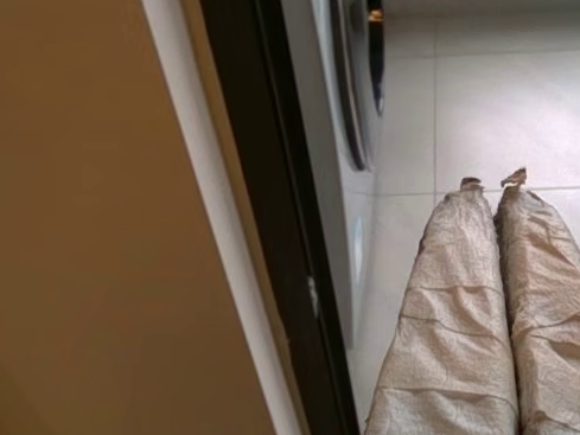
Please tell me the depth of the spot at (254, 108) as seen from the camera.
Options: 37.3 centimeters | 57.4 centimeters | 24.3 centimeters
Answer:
57.4 centimeters
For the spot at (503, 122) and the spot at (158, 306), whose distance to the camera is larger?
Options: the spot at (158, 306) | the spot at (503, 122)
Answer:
the spot at (503, 122)
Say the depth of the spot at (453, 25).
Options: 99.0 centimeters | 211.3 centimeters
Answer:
211.3 centimeters
